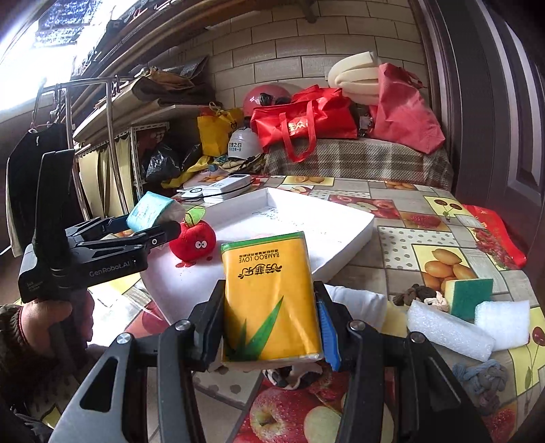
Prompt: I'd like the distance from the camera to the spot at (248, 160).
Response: 36.5 in

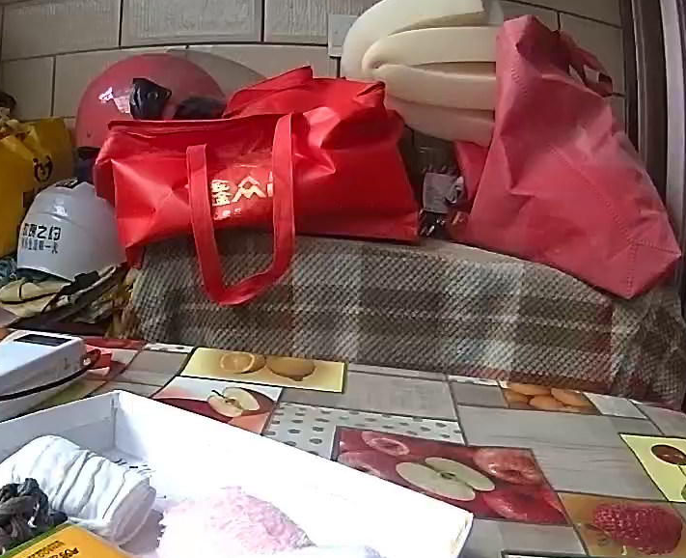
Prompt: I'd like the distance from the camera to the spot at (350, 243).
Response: 29.0 in

